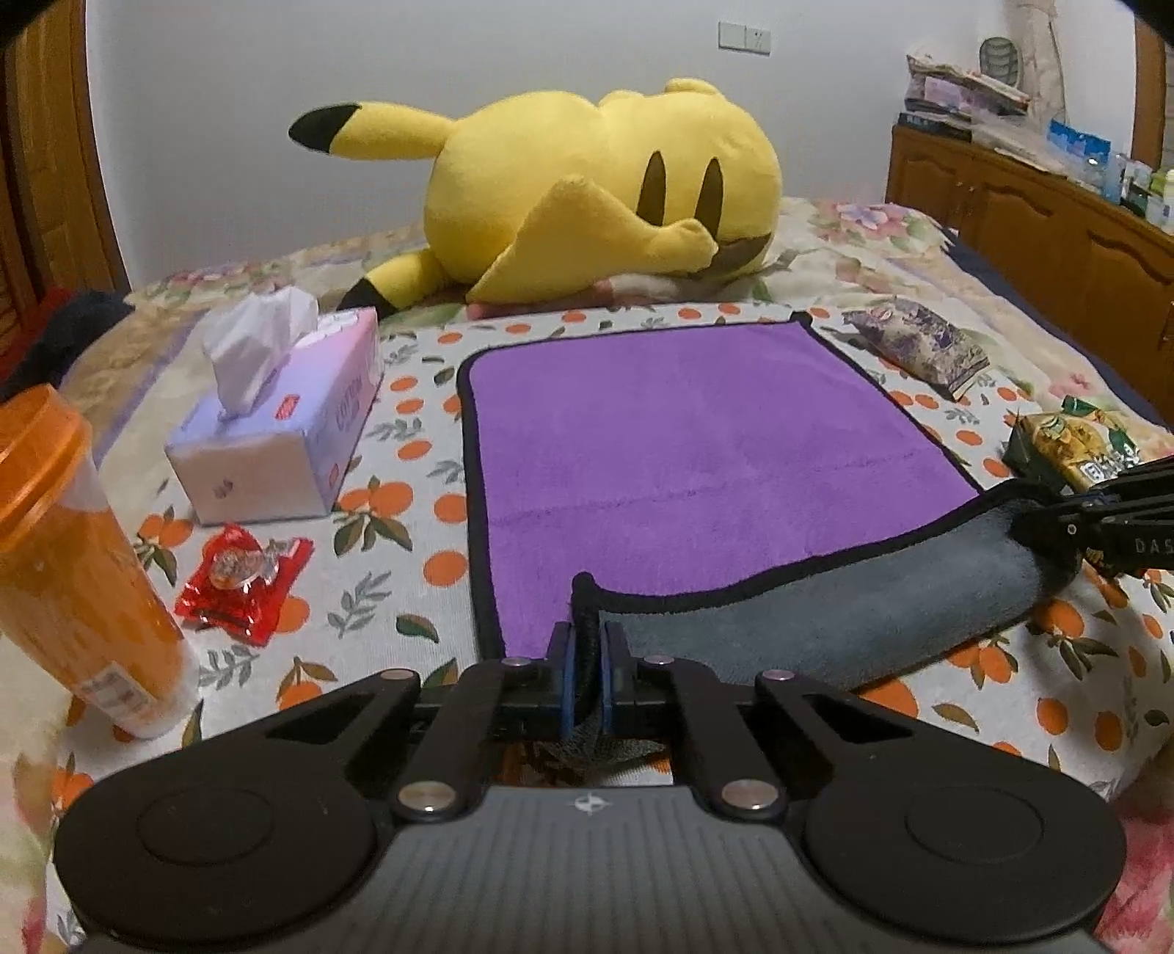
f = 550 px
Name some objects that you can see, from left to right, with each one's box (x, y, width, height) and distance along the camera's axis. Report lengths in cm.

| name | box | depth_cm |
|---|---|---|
| tissue box | [165, 309, 217, 215] | 23.7 |
| red snack packet | [175, 525, 139, 122] | 21.1 |
| yellow plush toy | [290, 79, 491, 237] | 44.0 |
| purple snack bag | [844, 298, 146, 102] | 38.8 |

